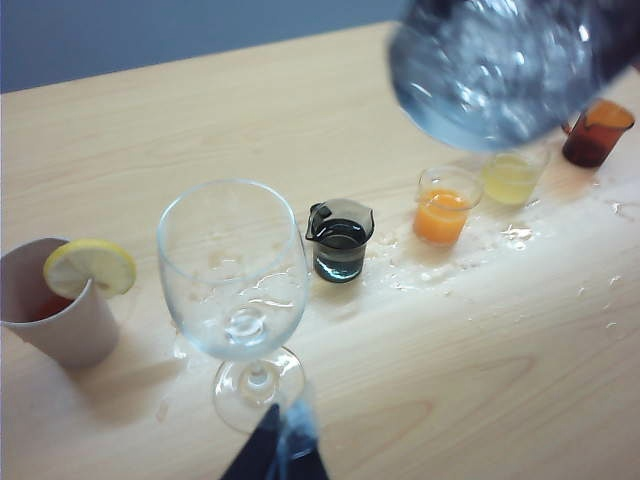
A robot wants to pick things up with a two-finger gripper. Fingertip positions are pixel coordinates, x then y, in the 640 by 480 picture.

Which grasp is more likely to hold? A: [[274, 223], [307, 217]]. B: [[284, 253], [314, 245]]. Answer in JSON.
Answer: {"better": "A", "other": "blocked"}

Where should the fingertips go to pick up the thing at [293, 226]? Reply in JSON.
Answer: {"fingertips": [[270, 241], [310, 215]]}

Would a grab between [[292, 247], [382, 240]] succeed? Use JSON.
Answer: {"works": true}

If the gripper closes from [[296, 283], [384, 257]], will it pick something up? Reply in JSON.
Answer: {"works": false, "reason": "slips"}

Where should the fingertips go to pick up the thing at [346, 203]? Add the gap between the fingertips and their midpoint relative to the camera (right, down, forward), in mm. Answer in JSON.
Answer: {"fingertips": [[297, 237], [381, 244]], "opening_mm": 80, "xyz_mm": [10, 0, 428]}

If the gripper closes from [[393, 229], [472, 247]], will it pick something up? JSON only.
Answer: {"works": false, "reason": "slips"}

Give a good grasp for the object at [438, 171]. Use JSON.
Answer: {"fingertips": [[406, 224], [468, 192]]}

